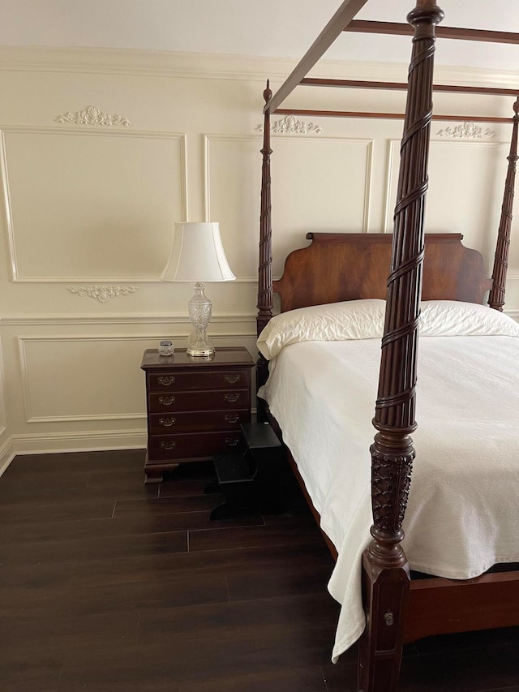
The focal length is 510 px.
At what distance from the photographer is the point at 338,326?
295cm

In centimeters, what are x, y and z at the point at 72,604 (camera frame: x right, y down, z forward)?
(-73, 101, 197)

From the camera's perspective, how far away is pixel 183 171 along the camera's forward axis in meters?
3.14

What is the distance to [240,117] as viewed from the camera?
3.14m

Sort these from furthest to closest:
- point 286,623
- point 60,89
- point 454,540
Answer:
point 60,89 → point 286,623 → point 454,540

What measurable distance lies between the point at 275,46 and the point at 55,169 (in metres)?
1.48

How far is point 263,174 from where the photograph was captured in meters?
3.03

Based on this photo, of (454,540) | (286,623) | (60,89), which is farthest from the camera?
(60,89)

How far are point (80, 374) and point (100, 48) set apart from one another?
6.38 ft

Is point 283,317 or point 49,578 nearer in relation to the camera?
point 49,578

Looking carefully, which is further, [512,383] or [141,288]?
[141,288]

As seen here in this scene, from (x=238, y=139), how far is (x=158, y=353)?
143 centimetres

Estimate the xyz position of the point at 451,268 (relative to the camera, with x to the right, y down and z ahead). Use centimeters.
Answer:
(130, -52, 343)

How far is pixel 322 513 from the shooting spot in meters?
1.88

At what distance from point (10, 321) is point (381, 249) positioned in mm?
2409

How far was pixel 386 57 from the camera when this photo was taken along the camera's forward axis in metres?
3.10

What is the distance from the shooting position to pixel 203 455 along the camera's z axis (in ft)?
9.73

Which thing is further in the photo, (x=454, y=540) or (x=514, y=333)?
(x=514, y=333)

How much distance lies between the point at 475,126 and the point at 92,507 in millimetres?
3347

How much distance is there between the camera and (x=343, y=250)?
3.30m

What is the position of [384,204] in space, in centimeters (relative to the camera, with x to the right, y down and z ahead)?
(84, -94, 338)

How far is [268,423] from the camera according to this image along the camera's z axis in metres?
2.97

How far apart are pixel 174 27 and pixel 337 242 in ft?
4.99
